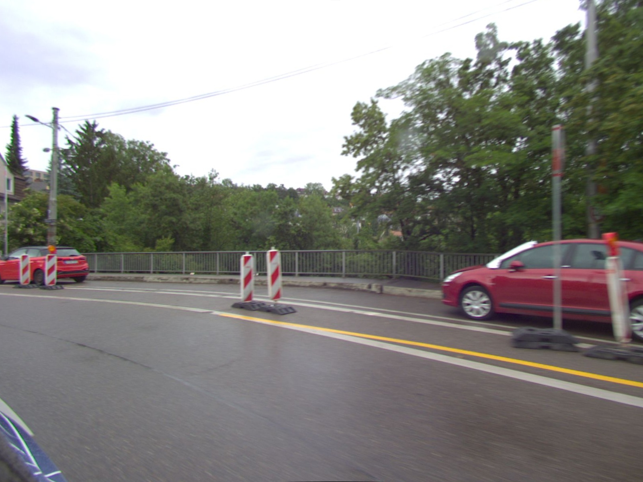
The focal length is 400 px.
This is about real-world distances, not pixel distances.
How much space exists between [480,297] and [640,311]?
7.72 feet

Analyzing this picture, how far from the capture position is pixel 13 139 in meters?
53.9

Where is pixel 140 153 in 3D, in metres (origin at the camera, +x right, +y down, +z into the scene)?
(-28.33, -13.45, 64.36)

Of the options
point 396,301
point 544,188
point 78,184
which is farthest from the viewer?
point 78,184

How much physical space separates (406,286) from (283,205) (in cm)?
3146

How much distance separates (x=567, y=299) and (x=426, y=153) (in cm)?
556

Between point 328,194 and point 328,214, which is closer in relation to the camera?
point 328,194

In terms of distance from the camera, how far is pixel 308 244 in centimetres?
4160

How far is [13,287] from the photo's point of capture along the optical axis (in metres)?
15.4

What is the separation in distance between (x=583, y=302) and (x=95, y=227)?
3271 cm

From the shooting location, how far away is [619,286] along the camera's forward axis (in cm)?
569

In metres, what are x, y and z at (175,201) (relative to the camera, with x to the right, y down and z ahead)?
(-14.20, -3.73, 39.74)

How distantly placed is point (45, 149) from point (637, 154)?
2914 centimetres

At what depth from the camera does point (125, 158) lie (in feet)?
204

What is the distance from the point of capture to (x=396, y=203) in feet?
43.0

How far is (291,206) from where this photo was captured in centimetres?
4174

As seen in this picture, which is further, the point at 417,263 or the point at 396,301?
the point at 417,263

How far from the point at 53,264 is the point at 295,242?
27.6 m

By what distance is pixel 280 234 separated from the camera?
132 feet

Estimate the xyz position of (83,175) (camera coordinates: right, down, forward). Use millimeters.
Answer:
(-28866, -7779, 49958)

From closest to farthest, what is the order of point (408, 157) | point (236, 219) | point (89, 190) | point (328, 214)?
point (408, 157)
point (236, 219)
point (328, 214)
point (89, 190)

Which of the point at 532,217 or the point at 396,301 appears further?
the point at 532,217

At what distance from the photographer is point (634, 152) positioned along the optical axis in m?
8.66
